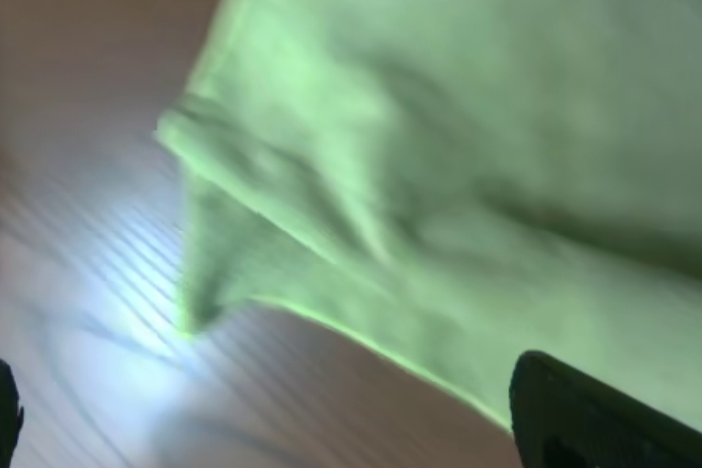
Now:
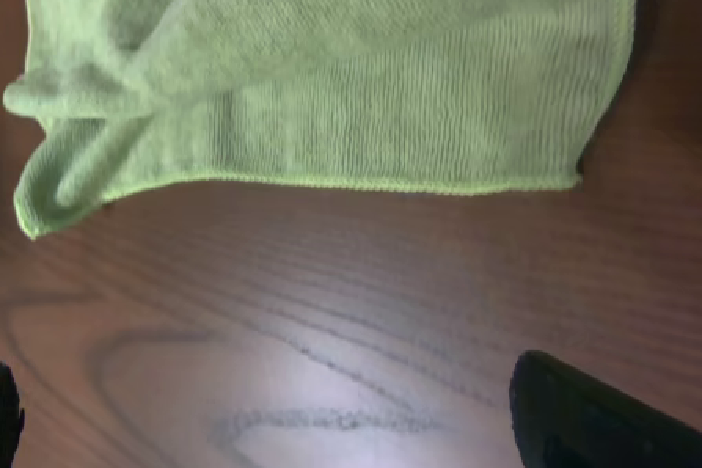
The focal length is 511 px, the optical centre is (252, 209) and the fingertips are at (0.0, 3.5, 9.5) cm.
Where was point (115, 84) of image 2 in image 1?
[356, 234]
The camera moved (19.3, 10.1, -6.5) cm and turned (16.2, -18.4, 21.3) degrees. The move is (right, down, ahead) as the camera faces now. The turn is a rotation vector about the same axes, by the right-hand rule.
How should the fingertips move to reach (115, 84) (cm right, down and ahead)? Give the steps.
Match in image 1: (356, 234)
Lens distortion: small
Corrected for the turn = (356, 234) rotated by (-16.2, 18.4, -21.3) degrees = (585, 314)
Disparity in x = 585 - 115 = 470 px
Pixels from centre = 585 - 252 = 333 px
Depth = (focal length * move right - pixels from centre * move ahead) / disparity = (511 * 19.3 - 333 * (-6.5)) / 470 = (9862.3 - (-2164.5)) / 470 = 12026.8 / 470 = 25.6 cm
Right of the camera = (x - centre x) * depth / focal length = (115 - 252) * 25.6 / 511 = -6.9 cm
Down from the camera = (y - centre y) * depth / focal length = (84 - 209) * 25.6 / 511 = -6.3 cm
From the fingertips = (right, down, depth) - fingertips = (-6.9, -6.3, 25.6) - (0.0, 3.5, 9.5) = (-6.9, -9.8, 16.1) cm
If I closed now, would that point be between the fingertips? no
